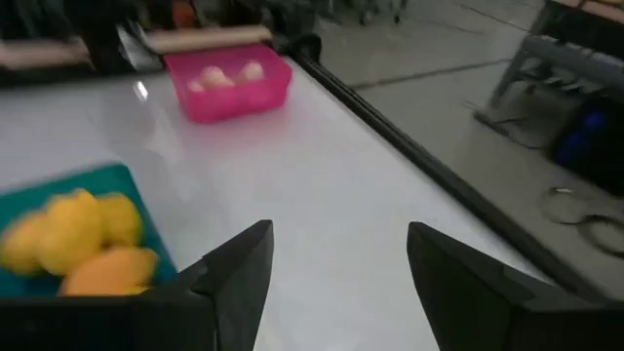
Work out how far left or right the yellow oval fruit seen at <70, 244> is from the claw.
21.6 centimeters left, approximately.
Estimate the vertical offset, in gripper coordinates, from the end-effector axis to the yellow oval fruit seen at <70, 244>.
Shift 8.9 centimeters down.
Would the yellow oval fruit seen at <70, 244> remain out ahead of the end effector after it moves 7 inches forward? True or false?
false
